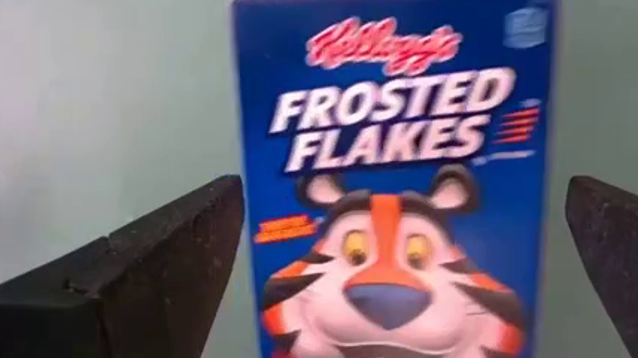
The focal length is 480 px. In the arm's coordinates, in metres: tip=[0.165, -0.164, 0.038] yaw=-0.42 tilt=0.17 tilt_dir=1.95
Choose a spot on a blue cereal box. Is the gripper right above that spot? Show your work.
Blue cereal box: pixel (394, 63)
Going straight down, the gripper lands at: (408, 196)
Gap right in the picture: about -0.003 m
Gap up in the picture: about 0.031 m
Picture right, in the arm's axes = (cos(yaw), sin(yaw)) = (cos(-0.42), sin(-0.42)) = (0.913, -0.408)
Picture up, in the arm's axes = (-sin(yaw), cos(yaw)) = (0.408, 0.913)
Move = gap right * picture right + gap up * picture up = -0.003 * (0.913, -0.408) + 0.031 * (0.408, 0.913) = (0.010, 0.030) m
New position = tip + move = (0.165, -0.164) + (0.010, 0.030) = (0.175, -0.134) m
Distance to move = sqrt(0.010^2 + 0.030^2) = 0.032 m
Lined up (within 0.02 m)? 0.032 >= 0.02, so no
